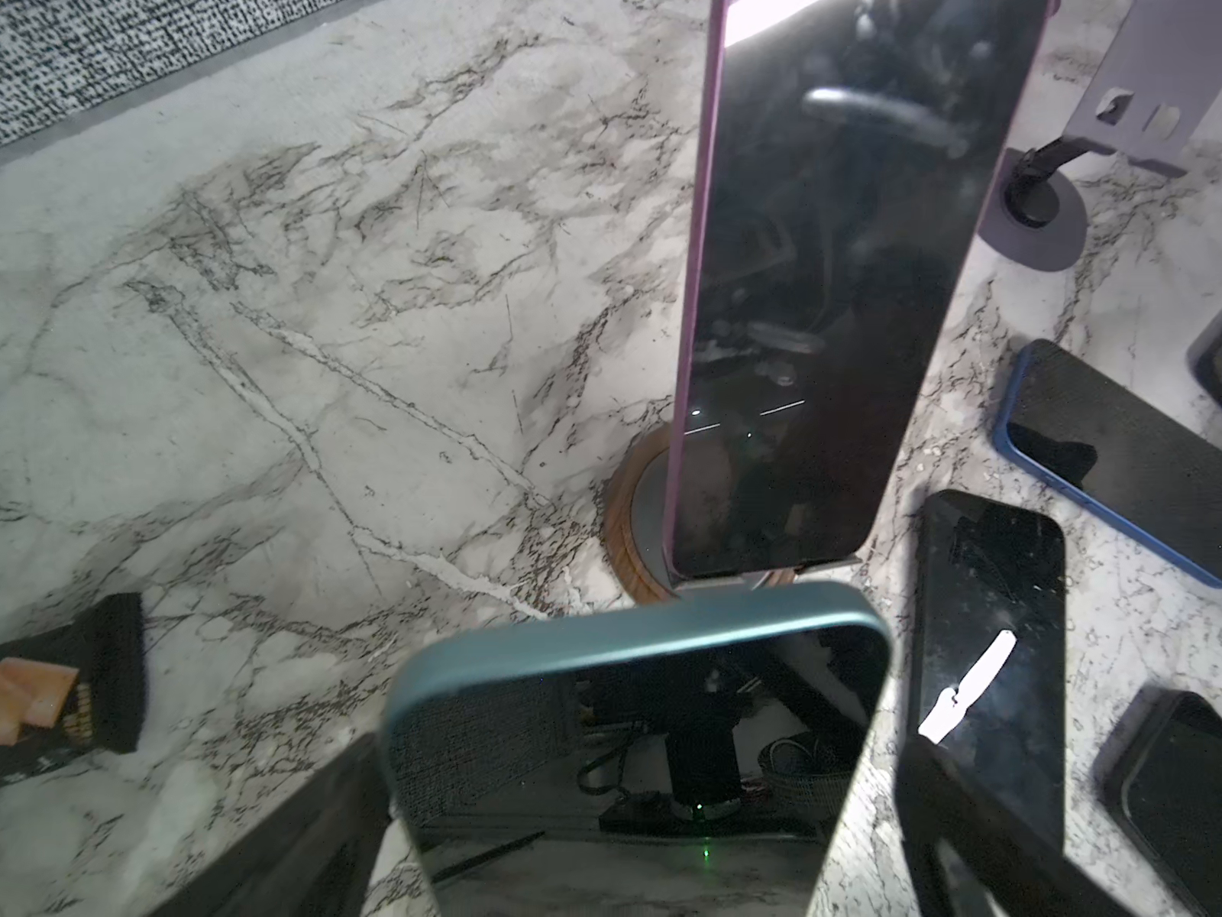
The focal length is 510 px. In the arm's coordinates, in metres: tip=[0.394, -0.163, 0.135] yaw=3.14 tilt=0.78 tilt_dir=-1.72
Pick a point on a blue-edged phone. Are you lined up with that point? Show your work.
Blue-edged phone: pixel (620, 759)
Where the gripper would land if it went straight down: (634, 756)
Gap right in the image ≈ -0.006 m
Gap up in the image ≈ 0.004 m
Image right, in the arm's axes = (cos(yaw), sin(yaw)) = (cos(3.14), sin(3.14)) = (-1.000, 0.002)
Image up, in the arm's axes = (-sin(yaw), cos(yaw)) = (-0.002, -1.000)
Move = gap right × image right + gap up × image up = -0.006 × (-1.000, 0.002) + 0.004 × (-0.002, -1.000) = (0.006, -0.004) m
Target = tip + move = (0.394, -0.163) + (0.006, -0.004) = (0.400, -0.167) m
Distance to move = √(0.006² + (-0.004)²) = 0.007 m
Lined up (within 0.02 m)? 0.007 < 0.02, so yes
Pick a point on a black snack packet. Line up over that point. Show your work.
Black snack packet: pixel (40, 708)
Where the gripper would land if it went straight down: (634, 756)
Gap right in the image ≈ -0.184 m
Gap up in the image ≈ 0.000 m
Image right, in the arm's axes = (cos(yaw), sin(yaw)) = (cos(3.14), sin(3.14)) = (-1.000, 0.002)
Image up, in the arm's axes = (-sin(yaw), cos(yaw)) = (-0.002, -1.000)
Move = gap right × image right + gap up × image up = -0.184 × (-1.000, 0.002) + 0.000 × (-0.002, -1.000) = (0.184, 0.000) m
Target = tip + move = (0.394, -0.163) + (0.184, 0.000) = (0.578, -0.163) m
Distance to move = √(0.184² + 0.000²) = 0.184 m
Lined up before the move (within 0.02 m)? 0.184 ≥ 0.02, so no
